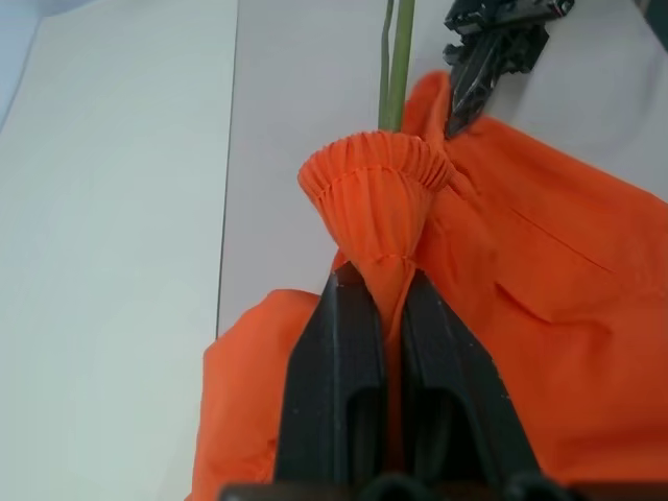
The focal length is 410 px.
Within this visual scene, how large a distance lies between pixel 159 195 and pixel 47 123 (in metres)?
0.273

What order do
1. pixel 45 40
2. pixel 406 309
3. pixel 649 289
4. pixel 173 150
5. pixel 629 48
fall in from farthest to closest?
pixel 45 40, pixel 173 150, pixel 629 48, pixel 649 289, pixel 406 309

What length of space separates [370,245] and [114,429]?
33.5 cm

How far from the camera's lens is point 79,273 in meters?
0.406

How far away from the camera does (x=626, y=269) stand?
0.739 feet

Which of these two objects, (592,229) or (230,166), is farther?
(230,166)

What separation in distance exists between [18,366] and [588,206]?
491mm

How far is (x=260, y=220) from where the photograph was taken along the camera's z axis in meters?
0.359

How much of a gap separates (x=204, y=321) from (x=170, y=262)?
0.244 ft

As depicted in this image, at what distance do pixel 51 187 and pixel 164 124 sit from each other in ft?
0.526

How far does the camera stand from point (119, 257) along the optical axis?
396mm

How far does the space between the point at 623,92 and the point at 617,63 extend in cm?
2.8

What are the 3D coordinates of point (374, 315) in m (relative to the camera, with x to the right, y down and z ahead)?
(0.007, 0.010, 0.069)

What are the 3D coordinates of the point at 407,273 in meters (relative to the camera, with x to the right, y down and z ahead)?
(0.014, 0.004, 0.077)

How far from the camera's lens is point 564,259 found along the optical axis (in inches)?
9.28

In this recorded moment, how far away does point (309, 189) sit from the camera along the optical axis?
0.089 meters

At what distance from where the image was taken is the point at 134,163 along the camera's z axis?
44.8 cm

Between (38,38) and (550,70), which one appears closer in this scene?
(550,70)

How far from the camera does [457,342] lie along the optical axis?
0.067 m

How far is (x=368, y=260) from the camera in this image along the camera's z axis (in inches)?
3.05

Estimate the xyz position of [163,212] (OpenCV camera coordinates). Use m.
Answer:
(-0.166, -0.040, 0.402)

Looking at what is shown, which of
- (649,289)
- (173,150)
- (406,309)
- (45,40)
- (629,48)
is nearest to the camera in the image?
(406,309)

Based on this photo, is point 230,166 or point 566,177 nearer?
point 566,177
